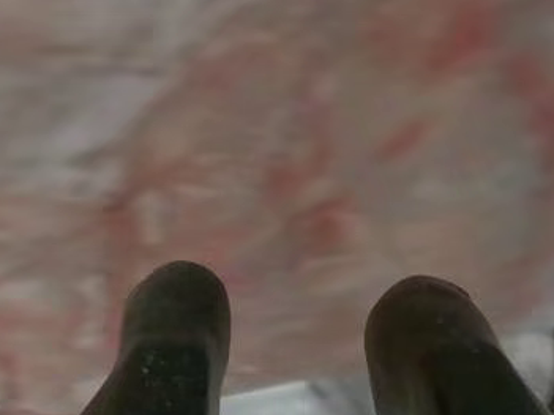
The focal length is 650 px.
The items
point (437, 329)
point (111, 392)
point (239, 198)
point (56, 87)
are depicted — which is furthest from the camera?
point (239, 198)

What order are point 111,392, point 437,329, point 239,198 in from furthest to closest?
point 239,198 > point 437,329 > point 111,392

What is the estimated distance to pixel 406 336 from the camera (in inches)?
3.42

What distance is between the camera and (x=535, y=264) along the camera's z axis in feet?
1.239

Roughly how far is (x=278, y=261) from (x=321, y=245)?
0.83 inches

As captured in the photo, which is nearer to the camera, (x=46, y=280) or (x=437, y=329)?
(x=437, y=329)

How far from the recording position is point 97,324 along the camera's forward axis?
0.297 metres

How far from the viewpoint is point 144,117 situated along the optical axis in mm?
209

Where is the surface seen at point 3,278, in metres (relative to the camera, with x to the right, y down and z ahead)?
(-0.110, 0.029, 0.251)

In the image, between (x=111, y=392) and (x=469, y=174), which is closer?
(x=111, y=392)

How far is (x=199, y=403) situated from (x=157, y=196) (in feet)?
0.591

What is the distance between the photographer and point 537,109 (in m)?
0.263

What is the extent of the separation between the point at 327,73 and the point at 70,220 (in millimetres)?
107

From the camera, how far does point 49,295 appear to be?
0.268m

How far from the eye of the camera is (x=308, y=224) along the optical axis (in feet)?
0.919

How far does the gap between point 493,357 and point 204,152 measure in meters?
0.165

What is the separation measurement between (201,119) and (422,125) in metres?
0.088

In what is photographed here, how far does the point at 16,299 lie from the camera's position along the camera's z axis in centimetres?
26.4

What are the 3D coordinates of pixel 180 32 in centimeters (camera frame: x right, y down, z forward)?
(-2.8, -5.0, 19.0)

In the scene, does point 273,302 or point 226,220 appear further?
point 273,302

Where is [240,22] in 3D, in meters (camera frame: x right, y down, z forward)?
(-0.011, -0.054, 0.193)

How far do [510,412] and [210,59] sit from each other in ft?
0.514

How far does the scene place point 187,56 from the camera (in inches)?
7.72
